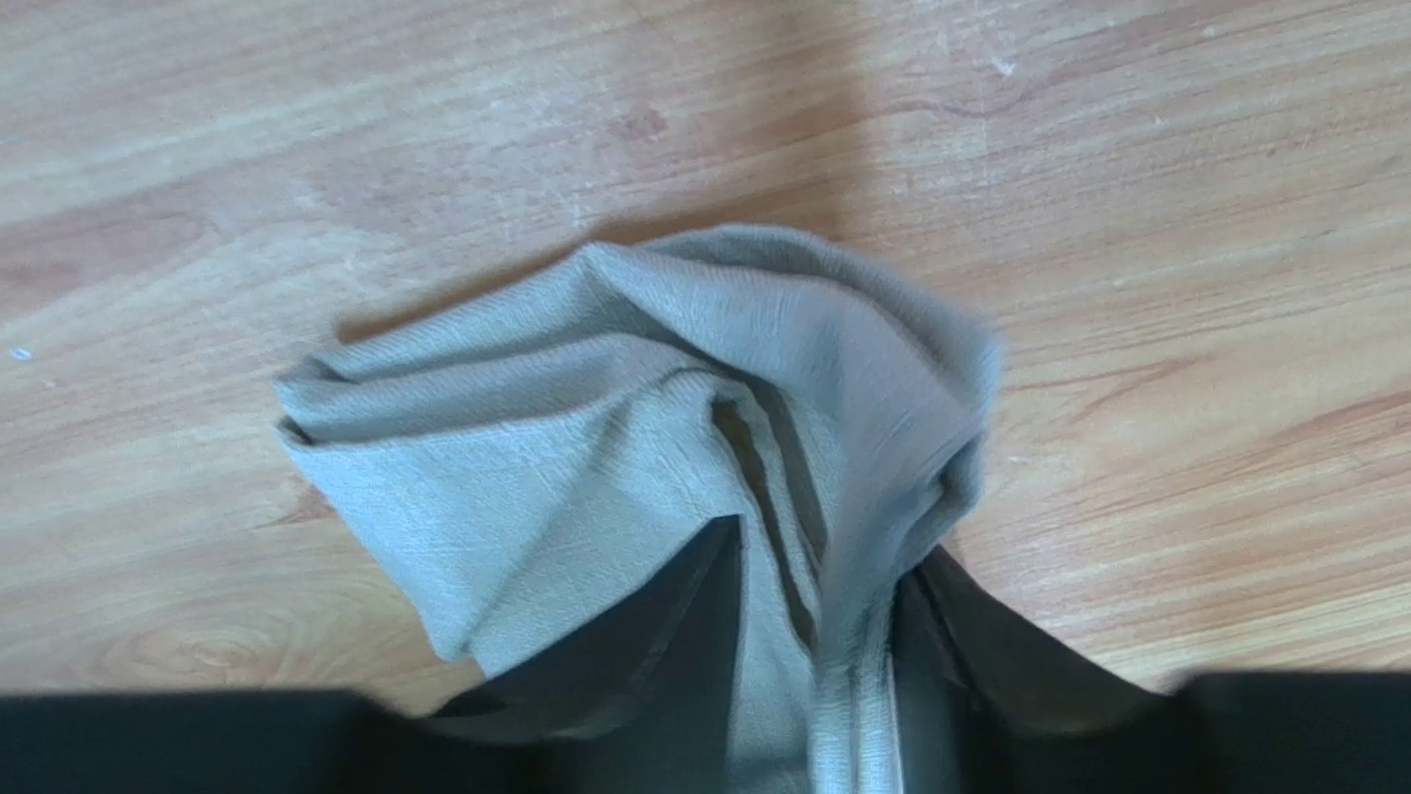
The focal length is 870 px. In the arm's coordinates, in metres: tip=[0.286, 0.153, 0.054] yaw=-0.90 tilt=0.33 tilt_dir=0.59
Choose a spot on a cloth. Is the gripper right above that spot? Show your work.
Cloth: pixel (711, 372)
Spot straight below the gripper: (810, 450)
Gap right in the image ≈ -0.018 m
Gap up in the image ≈ 0.017 m
Image right, in the arm's axes = (cos(yaw), sin(yaw)) = (cos(-0.90), sin(-0.90)) = (0.622, -0.783)
Image up, in the arm's axes = (-sin(yaw), cos(yaw)) = (0.783, 0.622)
Move = gap right × image right + gap up × image up = -0.018 × (0.622, -0.783) + 0.017 × (0.783, 0.622) = (0.002, 0.025) m
New position = tip + move = (0.286, 0.153) + (0.002, 0.025) = (0.288, 0.178) m
Length of the move = √(0.002² + 0.025²) = 0.025 m
Lined up (within 0.02 m)? 0.025 ≥ 0.02, so no
